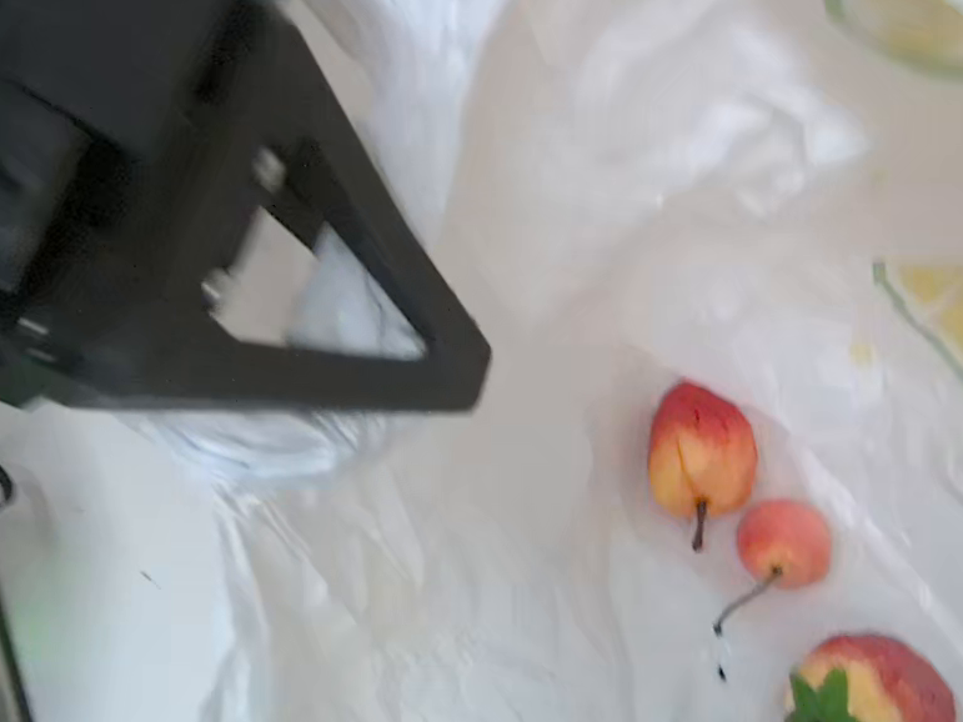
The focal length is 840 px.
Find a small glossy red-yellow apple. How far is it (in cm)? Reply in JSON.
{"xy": [702, 451], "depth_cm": 37.6}
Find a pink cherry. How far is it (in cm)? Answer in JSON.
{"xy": [786, 541], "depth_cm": 36.5}
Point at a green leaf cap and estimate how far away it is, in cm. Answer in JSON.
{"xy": [829, 713], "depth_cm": 31.3}
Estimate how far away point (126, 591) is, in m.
0.381
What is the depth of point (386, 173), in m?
0.165
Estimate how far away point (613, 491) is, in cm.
39.7
